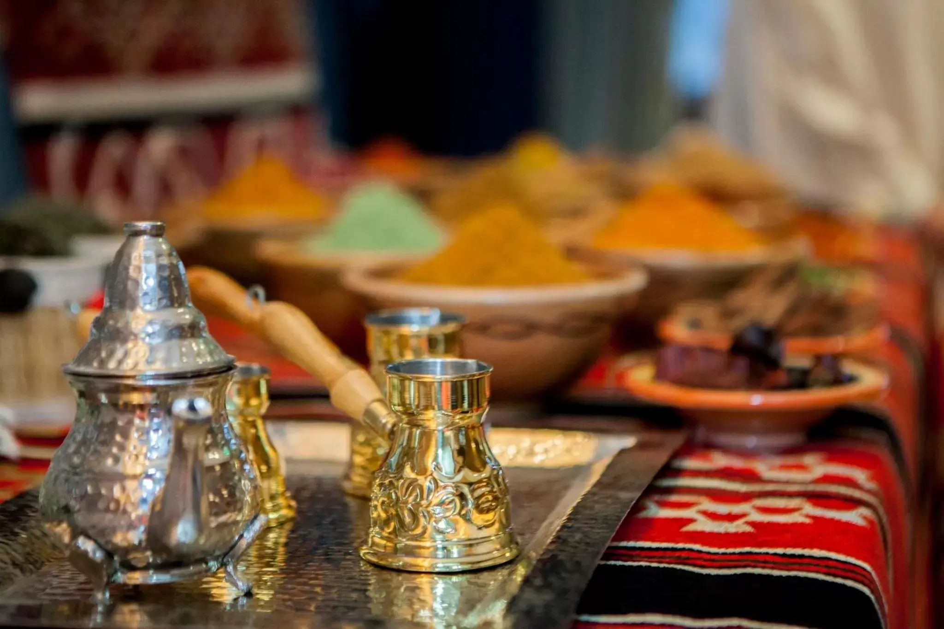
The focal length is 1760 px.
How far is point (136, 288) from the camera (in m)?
0.856
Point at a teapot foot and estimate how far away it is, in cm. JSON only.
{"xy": [239, 553], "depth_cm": 85.6}
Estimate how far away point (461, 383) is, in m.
0.880
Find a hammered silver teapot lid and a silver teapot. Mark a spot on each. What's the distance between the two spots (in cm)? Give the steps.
Hammered silver teapot lid: at (148, 316), depth ≈ 85.3 cm
Silver teapot: at (150, 435), depth ≈ 83.8 cm
Offset in the image plane ≈ 5.7 cm
Depth offset = 85.3 - 83.8 = 1.5 cm
Distance = sqrt(offset in the image plane^2 + depth offset^2) = sqrt(5.7^2 + 1.5^2) = 5.9 cm
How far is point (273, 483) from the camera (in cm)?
98.9
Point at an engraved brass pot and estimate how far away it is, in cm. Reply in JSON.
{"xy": [440, 473], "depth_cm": 88.5}
